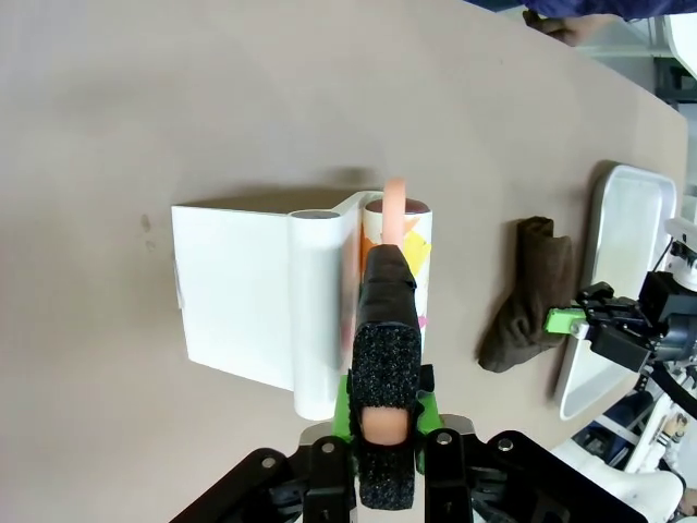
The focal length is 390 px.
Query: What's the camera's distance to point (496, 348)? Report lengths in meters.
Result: 0.383 meters.
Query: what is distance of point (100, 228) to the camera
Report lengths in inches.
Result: 7.9 inches.
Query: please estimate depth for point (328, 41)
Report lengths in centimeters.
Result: 24.7 centimeters.
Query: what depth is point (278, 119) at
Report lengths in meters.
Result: 0.249 meters.
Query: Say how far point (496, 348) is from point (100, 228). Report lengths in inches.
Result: 14.4 inches.
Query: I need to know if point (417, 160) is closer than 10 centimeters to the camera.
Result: No.
